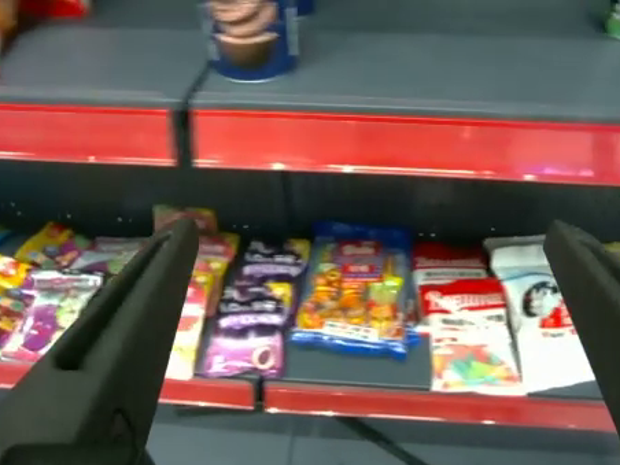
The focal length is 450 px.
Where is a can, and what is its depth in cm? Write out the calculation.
Position in the image: (251, 28)
Edges: (207, 41), (298, 41)
Span in pixels = 298 - 207 = 91 px
Physical span ≈ 6.7 cm
Distance = focal length × physical span / span in pixels = 450 × 6.7 / 91 = 33.1 cm
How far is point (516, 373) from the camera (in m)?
0.613
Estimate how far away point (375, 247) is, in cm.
73.2
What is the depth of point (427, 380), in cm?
61.3
